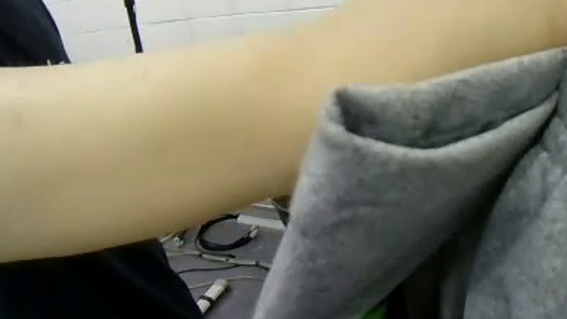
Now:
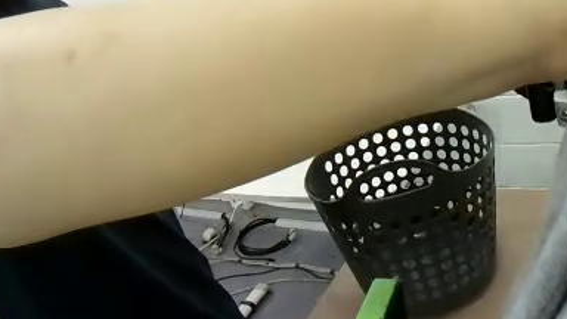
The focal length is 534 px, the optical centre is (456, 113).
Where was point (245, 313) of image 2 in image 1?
[203, 308]
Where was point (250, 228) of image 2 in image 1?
[212, 222]
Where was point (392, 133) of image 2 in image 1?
hidden
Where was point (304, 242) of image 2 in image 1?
[265, 241]
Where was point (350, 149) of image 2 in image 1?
hidden
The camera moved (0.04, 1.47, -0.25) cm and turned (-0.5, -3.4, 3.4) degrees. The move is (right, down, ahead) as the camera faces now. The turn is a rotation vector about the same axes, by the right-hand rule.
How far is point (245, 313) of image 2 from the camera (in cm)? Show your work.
In image 1: (203, 308)
Lens distortion: too large to triangulate
Depth by eye ≈ 190.6 cm
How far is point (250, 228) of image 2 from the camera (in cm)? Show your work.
In image 1: (212, 222)
Lens distortion: too large to triangulate
Depth by eye ≈ 245.0 cm
